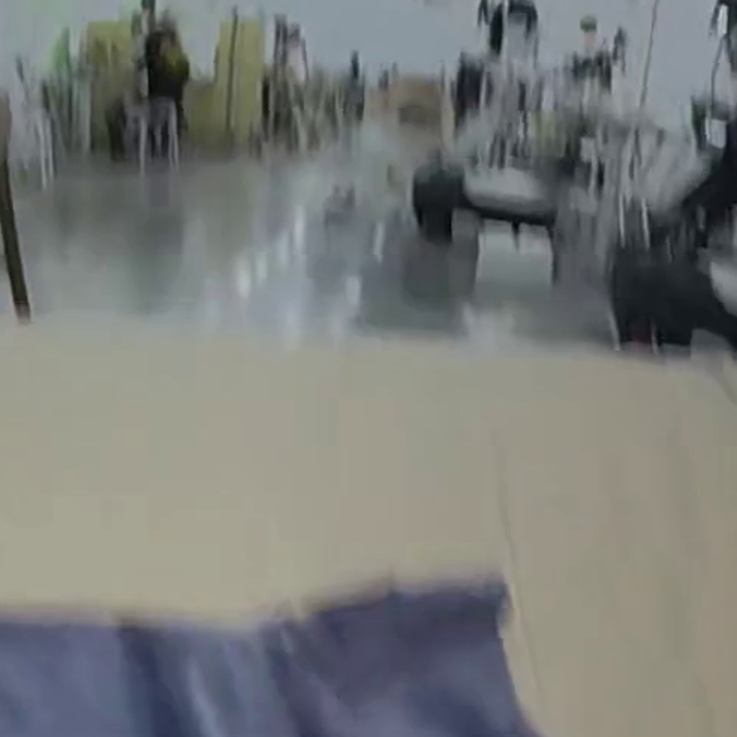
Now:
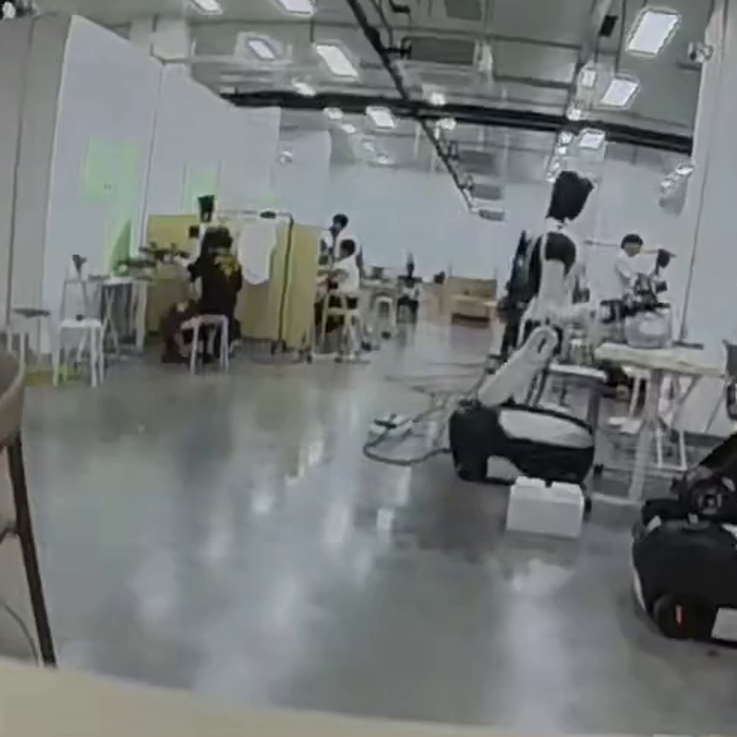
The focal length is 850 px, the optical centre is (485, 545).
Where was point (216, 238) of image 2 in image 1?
[159, 33]
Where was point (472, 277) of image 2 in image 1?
[418, 75]
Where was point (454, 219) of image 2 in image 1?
[398, 14]
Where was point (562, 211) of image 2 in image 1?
out of view
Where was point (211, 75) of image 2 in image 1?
out of view
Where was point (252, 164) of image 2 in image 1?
out of view
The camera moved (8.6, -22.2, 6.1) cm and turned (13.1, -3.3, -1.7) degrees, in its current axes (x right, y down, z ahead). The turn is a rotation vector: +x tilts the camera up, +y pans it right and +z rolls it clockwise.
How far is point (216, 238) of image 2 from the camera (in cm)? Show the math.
In image 1: (159, 33)
Lens distortion: too large to triangulate
Depth by eye ≈ 653.4 cm
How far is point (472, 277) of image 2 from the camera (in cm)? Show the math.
In image 1: (418, 75)
Lens distortion: too large to triangulate
Depth by eye ≈ 722.2 cm
